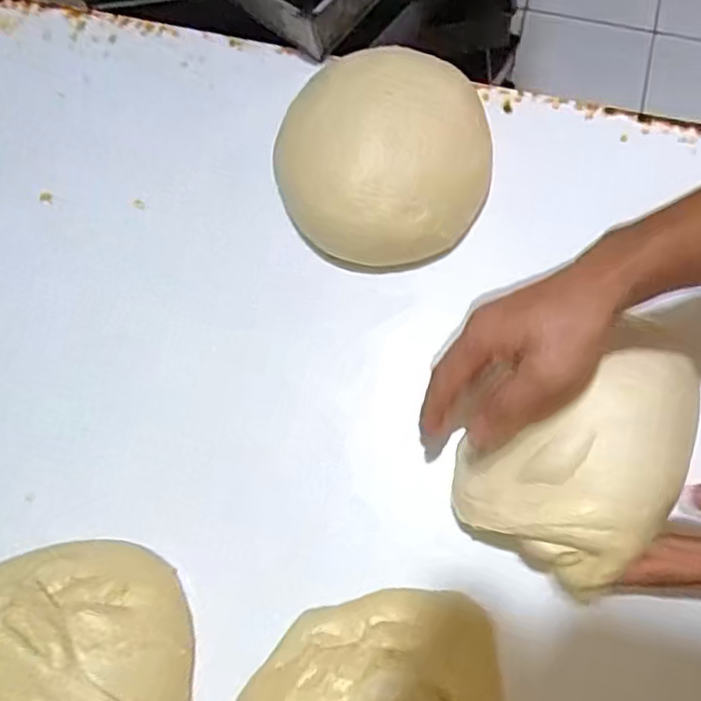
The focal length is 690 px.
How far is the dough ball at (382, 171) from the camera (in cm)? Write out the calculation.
Endpoints: (382, 47), (382, 269)
Actual span ≈ 18.0 cm
Span in the image = 269 − 47 = 222 px
Depth = focal length × actual span / span in the image = 690 × 18.0 / 222 = 55.9 cm
